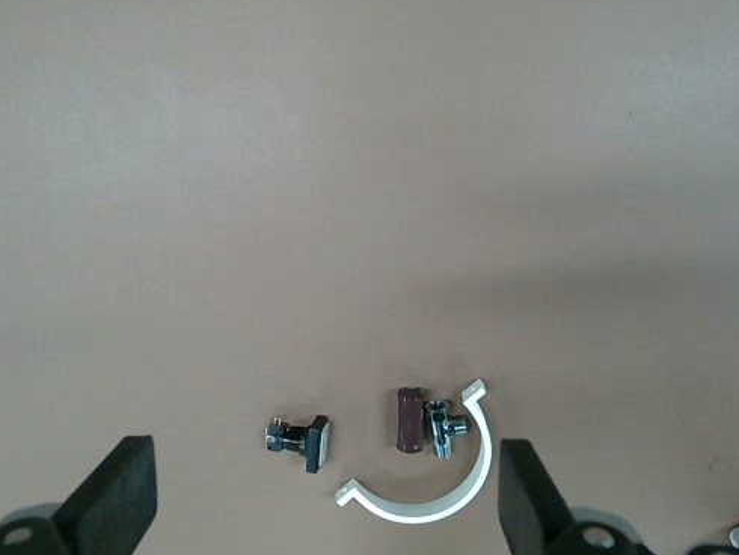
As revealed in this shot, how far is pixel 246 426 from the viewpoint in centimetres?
63.1

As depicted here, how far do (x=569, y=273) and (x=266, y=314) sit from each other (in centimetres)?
31.3

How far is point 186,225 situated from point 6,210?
7.27 inches

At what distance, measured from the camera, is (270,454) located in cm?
63.8

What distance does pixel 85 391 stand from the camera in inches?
24.56

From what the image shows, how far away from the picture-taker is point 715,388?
0.62m

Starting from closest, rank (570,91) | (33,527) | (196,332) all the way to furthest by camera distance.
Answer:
(33,527) → (570,91) → (196,332)

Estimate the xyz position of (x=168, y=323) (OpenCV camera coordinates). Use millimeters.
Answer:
(-210, 47, 609)

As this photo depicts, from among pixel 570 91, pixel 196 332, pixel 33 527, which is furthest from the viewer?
pixel 196 332

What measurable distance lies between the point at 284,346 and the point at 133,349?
0.523ft

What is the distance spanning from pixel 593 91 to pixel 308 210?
302 millimetres

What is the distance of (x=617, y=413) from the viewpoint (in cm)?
62.7

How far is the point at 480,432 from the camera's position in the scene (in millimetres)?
630

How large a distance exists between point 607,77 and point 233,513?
59.9 centimetres

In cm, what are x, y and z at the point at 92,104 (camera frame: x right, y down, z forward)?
(-27.3, -17.0, 56.3)

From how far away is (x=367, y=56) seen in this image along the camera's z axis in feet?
1.82

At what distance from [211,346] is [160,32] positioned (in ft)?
1.04

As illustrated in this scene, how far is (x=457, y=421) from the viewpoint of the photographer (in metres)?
0.61

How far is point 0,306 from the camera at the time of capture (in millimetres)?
605

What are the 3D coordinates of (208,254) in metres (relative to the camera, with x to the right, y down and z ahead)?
(-0.164, -0.024, 0.593)

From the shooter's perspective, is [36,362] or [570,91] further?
[36,362]

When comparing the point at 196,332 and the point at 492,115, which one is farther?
the point at 196,332
